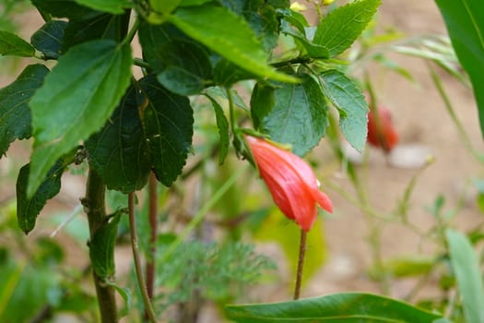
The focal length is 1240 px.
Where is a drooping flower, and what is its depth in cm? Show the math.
Pixel: (289, 182)
Endpoints: (251, 136), (315, 220)
Size in the image = √((315 - 251)² + (220 - 136)²) = 106 px
True size ≈ 5.3 cm
Depth = focal length · true size / size in the image = 1240 · 5.3 / 106 = 62.0 cm
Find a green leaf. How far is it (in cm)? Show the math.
Pixel: (76, 100)
Endpoints: (28, 194), (114, 42)
Size in the image = √((114 - 28)² + (194 - 42)²) = 175 px
True size ≈ 7.6 cm
Depth = focal length · true size / size in the image = 1240 · 7.6 / 175 = 53.9 cm
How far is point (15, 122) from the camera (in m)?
0.637
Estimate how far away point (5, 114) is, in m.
0.636
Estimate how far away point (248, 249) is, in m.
0.874
